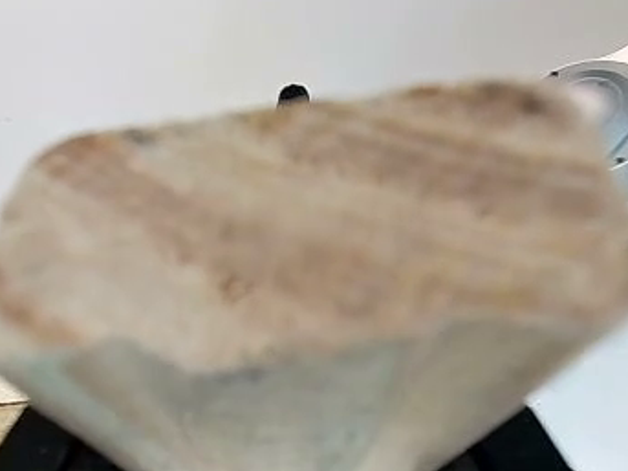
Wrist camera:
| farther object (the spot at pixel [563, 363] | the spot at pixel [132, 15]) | The spot at pixel [132, 15]. |
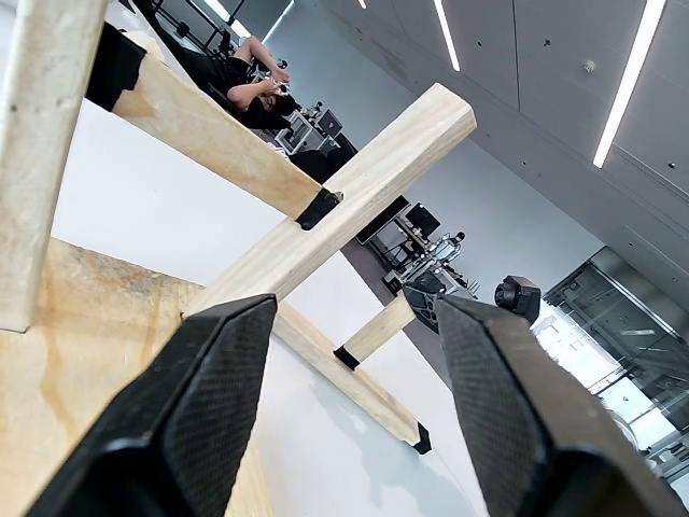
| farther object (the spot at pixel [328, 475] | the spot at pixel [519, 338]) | The spot at pixel [328, 475]. |
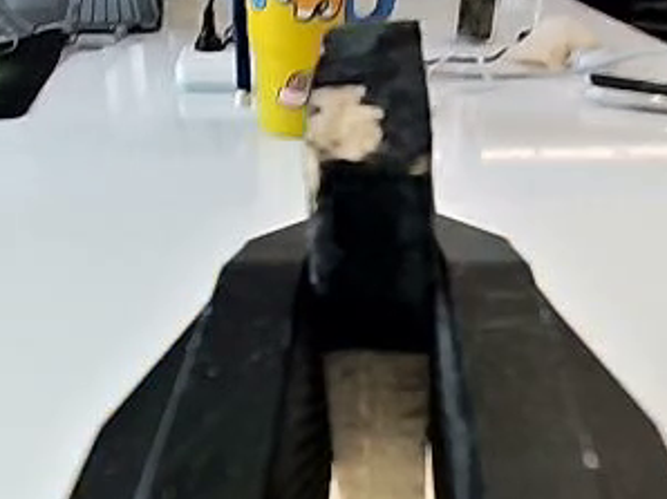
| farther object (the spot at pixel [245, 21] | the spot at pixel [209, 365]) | The spot at pixel [245, 21]. |
